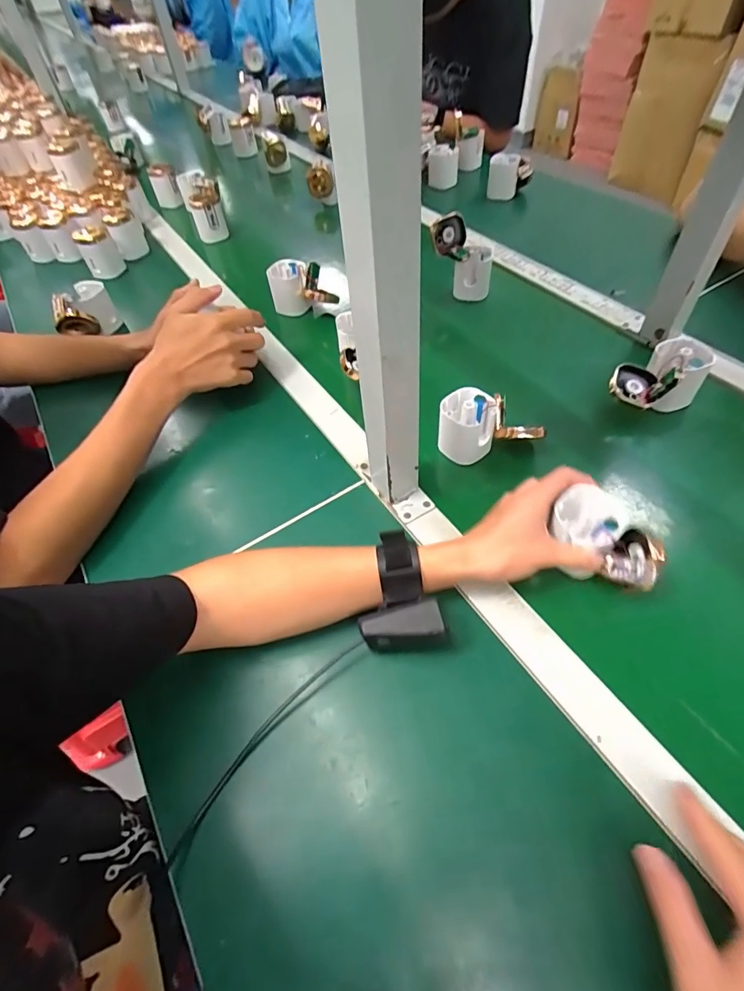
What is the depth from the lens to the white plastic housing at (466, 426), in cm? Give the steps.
Edges: (466, 386), (466, 466)
True size across the line of sight ≈ 8.9 cm
Apparent size = 466 − 386 = 80 px
Focal length ≈ 460 px
Depth = focal length × true size / apparent size = 460 × 8.9 / 80 = 51.2 cm
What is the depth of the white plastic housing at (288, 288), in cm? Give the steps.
Edges: (289, 259), (289, 317)
True size across the line of sight ≈ 9.3 cm
Apparent size = 317 − 259 = 58 px
Depth = focal length × true size / apparent size = 460 × 9.3 / 58 = 73.8 cm
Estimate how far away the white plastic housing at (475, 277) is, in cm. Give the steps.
Edges: (475, 245), (469, 302)
True size across the line of sight ≈ 8.8 cm
Apparent size = √((475 − 469)² + (302 − 245)²) = 57 px
Depth = focal length × true size / apparent size = 460 × 8.8 / 57 = 71.0 cm
